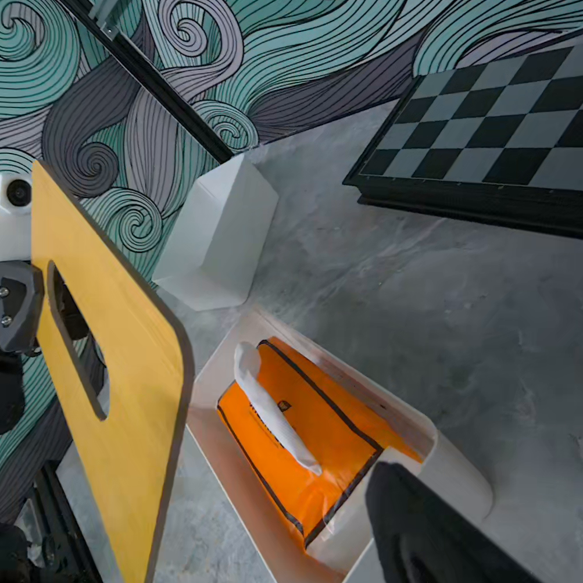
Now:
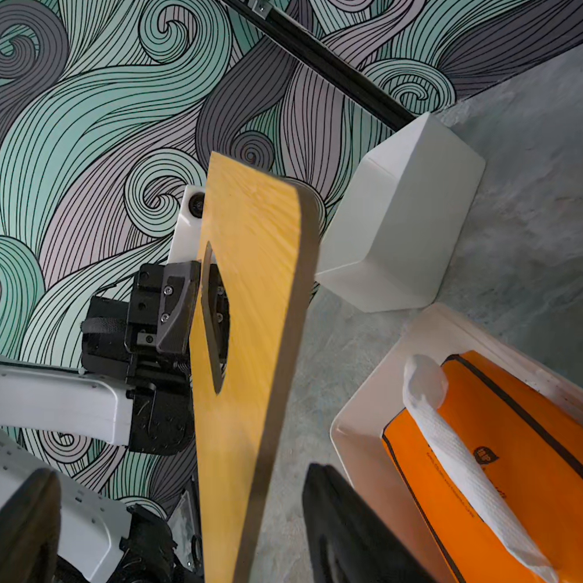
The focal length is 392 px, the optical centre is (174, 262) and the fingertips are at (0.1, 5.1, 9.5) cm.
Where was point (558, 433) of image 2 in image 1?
[321, 385]
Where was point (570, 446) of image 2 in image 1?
[327, 391]
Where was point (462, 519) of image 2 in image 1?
[271, 450]
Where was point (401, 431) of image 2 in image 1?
[231, 399]
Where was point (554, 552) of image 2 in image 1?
[320, 456]
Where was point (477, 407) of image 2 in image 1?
[278, 375]
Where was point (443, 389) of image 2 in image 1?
[258, 364]
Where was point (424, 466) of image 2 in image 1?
[247, 420]
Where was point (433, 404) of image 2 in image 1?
[254, 376]
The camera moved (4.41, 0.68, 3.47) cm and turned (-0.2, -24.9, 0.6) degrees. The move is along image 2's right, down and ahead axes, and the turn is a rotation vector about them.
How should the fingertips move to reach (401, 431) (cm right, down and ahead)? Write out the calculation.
In image 1: (231, 399)
Lens distortion: small
Corrected for the turn = (231, 399) rotated by (0.2, 24.9, -0.6) degrees = (432, 421)
Parallax in x = 432 - 401 = 31 px
Pixels from centre = 432 - 174 = 258 px
Depth = (focal length × move right - pixels from centre × move ahead) / parallax = (392 × 4.41 - 258 × 3.47) / 31 = (1728.72 - 895.26) / 31 = 833.46 / 31 = 26.9 cm
Right of the camera ≈ 15.5 cm
Down from the camera ≈ 10.8 cm
From the fingertips = (right, down, depth) - fingertips = (15.5, 10.8, 26.9) - (0.1, 5.1, 9.5) = (15.4, 5.7, 17.4) cm
If I closed now, would that point be between the fingertips? no
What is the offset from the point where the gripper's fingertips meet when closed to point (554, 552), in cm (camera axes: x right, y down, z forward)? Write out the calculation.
In image 1: (320, 456)
Lens distortion: small
Corrected for the turn = (320, 456) rotated by (0.2, 24.9, -0.6) degrees = (573, 516)
Parallax in y = 516 - 552 = -36 px
Pixels from centre = 516 - 262 = 254 px
Depth = (focal length × move down - pixels from centre × move ahead) / parallax = (392 × 0.68 - 254 × 3.47) / (-36) = (266.56 - 881.38) / (-36) = -614.82 / (-36) = 17.1 cm
Right of the camera ≈ 16.6 cm
Down from the camera ≈ 11.9 cm
From the fingertips = (right, down, depth) - fingertips = (16.6, 11.9, 17.1) - (0.1, 5.1, 9.5) = (16.5, 6.8, 7.6) cm
If I closed now, would that point be between the fingertips? no
